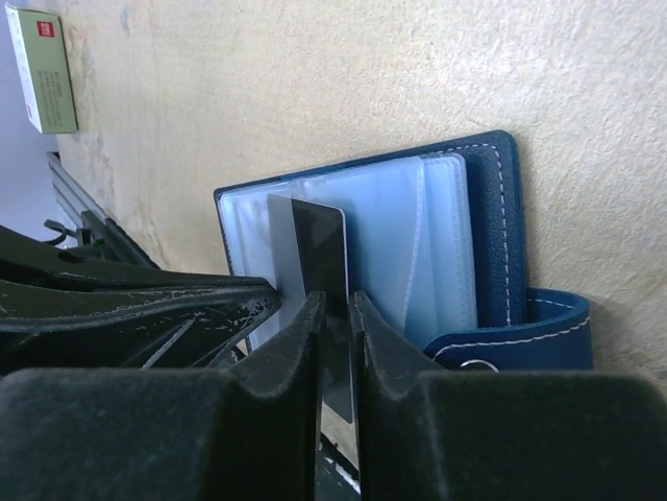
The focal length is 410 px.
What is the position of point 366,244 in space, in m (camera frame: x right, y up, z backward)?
(0.009, 0.004, -0.137)

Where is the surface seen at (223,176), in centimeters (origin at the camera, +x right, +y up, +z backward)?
(-6.2, 4.2, -21.8)

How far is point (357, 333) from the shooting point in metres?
0.101

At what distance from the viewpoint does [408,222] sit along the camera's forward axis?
12.1cm

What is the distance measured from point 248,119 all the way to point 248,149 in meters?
0.014

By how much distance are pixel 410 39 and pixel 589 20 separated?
0.047 meters

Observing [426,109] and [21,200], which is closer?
[426,109]

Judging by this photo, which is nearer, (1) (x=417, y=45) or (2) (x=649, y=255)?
(2) (x=649, y=255)

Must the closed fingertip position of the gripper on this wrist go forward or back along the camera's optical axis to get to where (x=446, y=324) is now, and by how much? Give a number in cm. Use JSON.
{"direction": "back", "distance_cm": 3.2}

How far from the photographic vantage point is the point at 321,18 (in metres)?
0.139

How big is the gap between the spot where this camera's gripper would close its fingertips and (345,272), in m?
0.012

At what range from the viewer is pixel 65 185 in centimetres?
56.3

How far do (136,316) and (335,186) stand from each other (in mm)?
85

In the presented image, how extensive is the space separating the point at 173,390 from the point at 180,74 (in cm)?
23.6

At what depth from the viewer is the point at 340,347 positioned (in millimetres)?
159

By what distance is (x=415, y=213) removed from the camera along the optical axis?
118mm

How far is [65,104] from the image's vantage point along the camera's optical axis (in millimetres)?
419

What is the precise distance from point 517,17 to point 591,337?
0.077 m

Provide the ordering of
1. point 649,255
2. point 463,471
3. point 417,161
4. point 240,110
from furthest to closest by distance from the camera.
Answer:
point 240,110 > point 417,161 > point 649,255 > point 463,471

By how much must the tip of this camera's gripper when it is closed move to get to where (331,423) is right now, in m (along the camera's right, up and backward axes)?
(-0.003, -0.064, -0.045)

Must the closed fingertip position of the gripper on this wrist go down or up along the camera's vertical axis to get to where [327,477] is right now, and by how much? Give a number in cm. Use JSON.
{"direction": "down", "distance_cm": 9.5}

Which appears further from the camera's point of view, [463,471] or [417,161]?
[417,161]

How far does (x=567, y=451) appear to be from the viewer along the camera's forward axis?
3.0 cm

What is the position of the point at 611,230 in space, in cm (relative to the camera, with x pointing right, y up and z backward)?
(6.0, 0.6, -8.9)

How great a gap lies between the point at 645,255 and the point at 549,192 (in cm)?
2.4

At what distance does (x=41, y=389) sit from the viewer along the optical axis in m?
0.034

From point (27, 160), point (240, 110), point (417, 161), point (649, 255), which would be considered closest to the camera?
point (649, 255)
